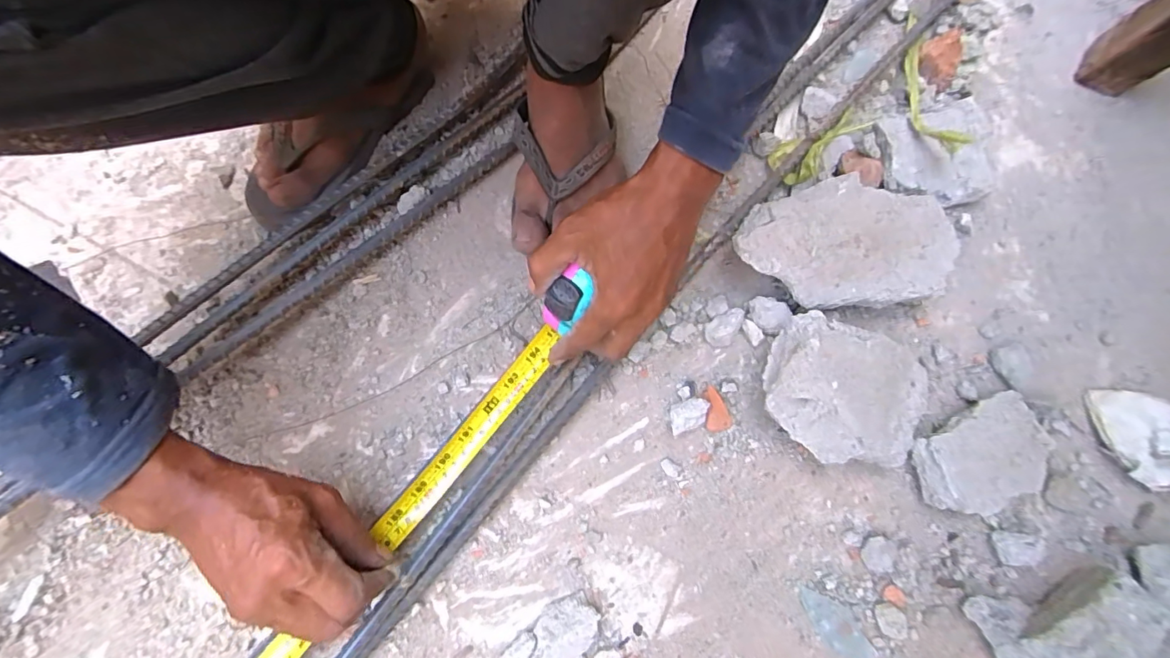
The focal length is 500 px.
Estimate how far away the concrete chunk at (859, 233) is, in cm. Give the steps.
Opposite edges: (732, 240), (959, 240)
Actual span ≈ 17.9 cm
Span in the image = 959 - 732 = 227 px
Depth = focal length · actual span / span in the image = 500 · 17.9 / 227 = 39.4 cm
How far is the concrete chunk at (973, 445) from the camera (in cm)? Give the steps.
Opposite edges: (923, 500), (1042, 426)
Actual span ≈ 10.2 cm
Span in the image = √((1042 - 923)² + (500 - 426)²) = 140 px
Depth = focal length · actual span / span in the image = 500 · 10.2 / 140 = 36.4 cm
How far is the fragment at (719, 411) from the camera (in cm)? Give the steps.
Opposite edges: (712, 385), (718, 432)
Actual span ≈ 3.8 cm
Span in the image = √((718 - 712)² + (432 - 385)²) = 47 px
Depth = focal length · actual span / span in the image = 500 · 3.8 / 47 = 40.4 cm
